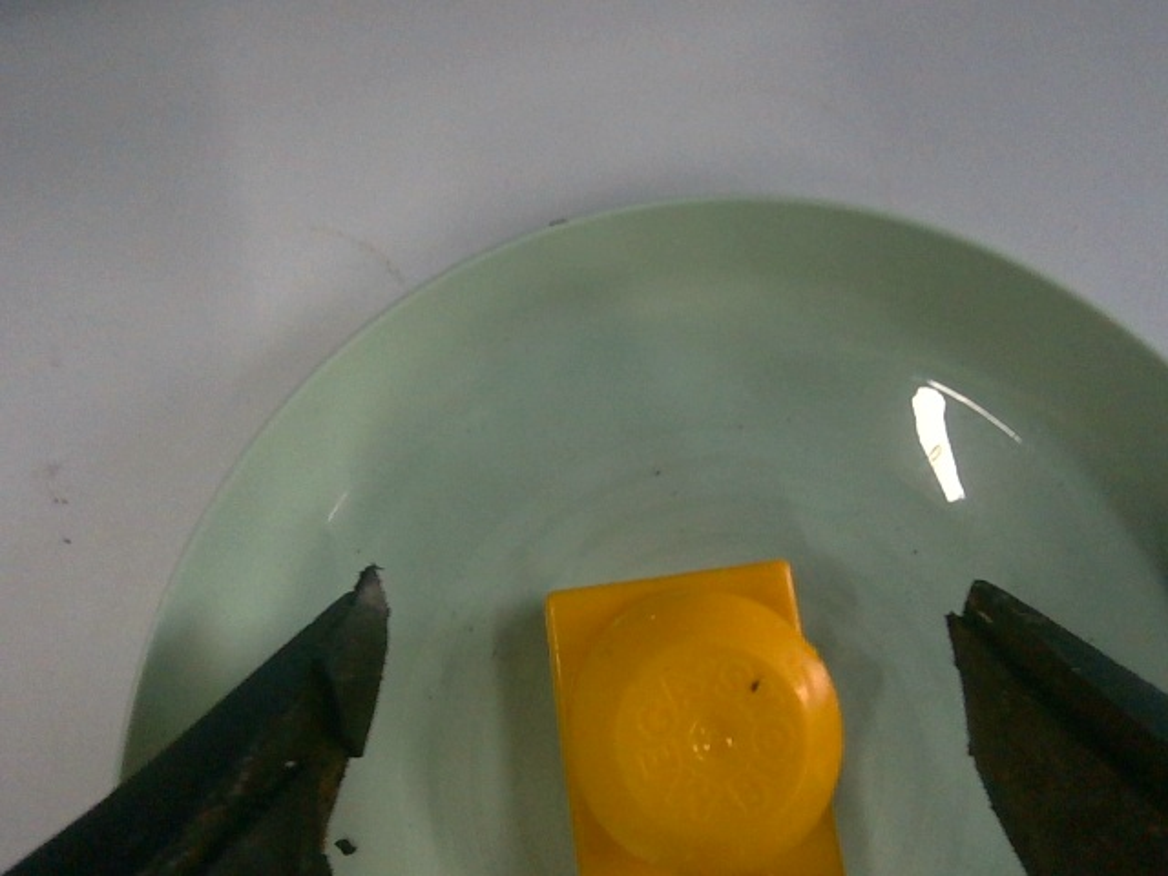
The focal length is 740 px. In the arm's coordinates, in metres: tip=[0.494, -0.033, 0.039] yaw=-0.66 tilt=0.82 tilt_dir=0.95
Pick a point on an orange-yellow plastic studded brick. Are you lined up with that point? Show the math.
Orange-yellow plastic studded brick: pixel (698, 729)
Where the gripper would land if lowered vertically: (665, 618)
Gap right in the picture ≈ 0.003 m
Gap up in the picture ≈ -0.013 m
Picture right, in the arm's axes = (cos(yaw), sin(yaw)) = (cos(-0.66), sin(-0.66)) = (0.790, -0.613)
Picture up, in the arm's axes = (-sin(yaw), cos(yaw)) = (0.613, 0.790)
Move = gap right · picture right + gap up · picture up = 0.003 · (0.790, -0.613) + (-0.013) · (0.613, 0.790) = (-0.006, -0.012) m
Goal = tip + move = (0.494, -0.033) + (-0.006, -0.012) = (0.488, -0.045) m
Distance to move = √((-0.006)² + (-0.012)²) = 0.013 m
Lined up (within 0.02 m)? 0.013 < 0.02, so yes
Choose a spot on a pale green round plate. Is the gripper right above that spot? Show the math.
Pale green round plate: pixel (730, 404)
Where the gripper would land if lowered vertically: (665, 618)
Gap right in the picture ≈ 0.014 m
Gap up in the picture ≈ 0.039 m
Picture right, in the arm's axes = (cos(yaw), sin(yaw)) = (cos(-0.66), sin(-0.66)) = (0.790, -0.613)
Picture up, in the arm's axes = (-sin(yaw), cos(yaw)) = (0.613, 0.790)
Move = gap right · picture right + gap up · picture up = 0.014 · (0.790, -0.613) + 0.039 · (0.613, 0.790) = (0.035, 0.022) m
Goal = tip + move = (0.494, -0.033) + (0.035, 0.022) = (0.529, -0.011) m
Distance to move = √(0.035² + 0.022²) = 0.041 m
Lined up (within 0.02 m)? 0.041 ≥ 0.02, so no
